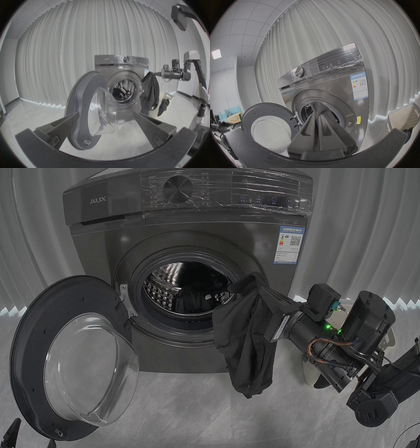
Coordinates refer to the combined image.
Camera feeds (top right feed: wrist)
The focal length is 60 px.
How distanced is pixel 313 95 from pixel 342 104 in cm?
16.0

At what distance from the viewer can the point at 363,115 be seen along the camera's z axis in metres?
0.199

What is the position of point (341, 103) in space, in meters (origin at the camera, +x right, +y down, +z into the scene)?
(0.124, 0.090, 0.245)

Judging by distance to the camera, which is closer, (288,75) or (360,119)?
(360,119)

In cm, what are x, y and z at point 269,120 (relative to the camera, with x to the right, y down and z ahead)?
(-29.4, 23.7, 26.9)

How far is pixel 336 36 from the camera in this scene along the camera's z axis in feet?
1.672

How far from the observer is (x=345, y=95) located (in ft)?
0.743

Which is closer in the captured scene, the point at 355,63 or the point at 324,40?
the point at 355,63

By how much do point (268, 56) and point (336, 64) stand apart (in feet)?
6.319

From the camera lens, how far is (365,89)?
185 mm

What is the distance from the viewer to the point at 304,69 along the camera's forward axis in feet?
0.960

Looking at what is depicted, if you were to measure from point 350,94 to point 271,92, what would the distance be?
196.8cm

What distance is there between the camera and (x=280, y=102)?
128.2 centimetres

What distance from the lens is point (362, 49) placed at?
428 mm

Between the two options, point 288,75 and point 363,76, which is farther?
point 288,75

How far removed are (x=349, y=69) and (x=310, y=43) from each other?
0.747 metres

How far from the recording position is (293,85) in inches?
13.68

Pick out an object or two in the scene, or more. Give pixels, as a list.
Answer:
- laundry basket (403,119)
